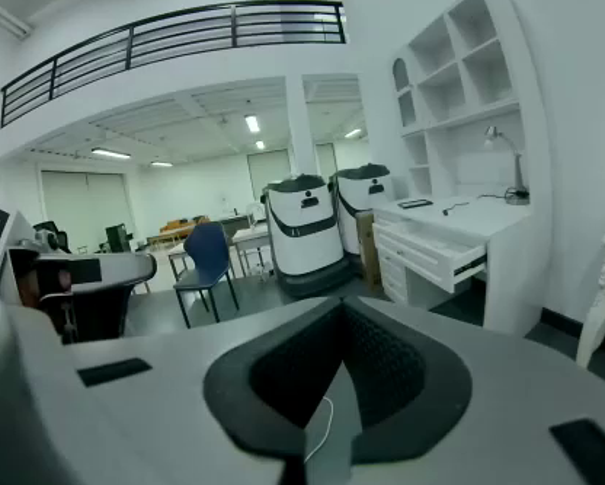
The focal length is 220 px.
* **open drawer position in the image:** <457, 257>
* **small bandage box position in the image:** No small bandage box visible
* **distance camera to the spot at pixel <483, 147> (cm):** 95
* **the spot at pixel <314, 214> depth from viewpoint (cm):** 188
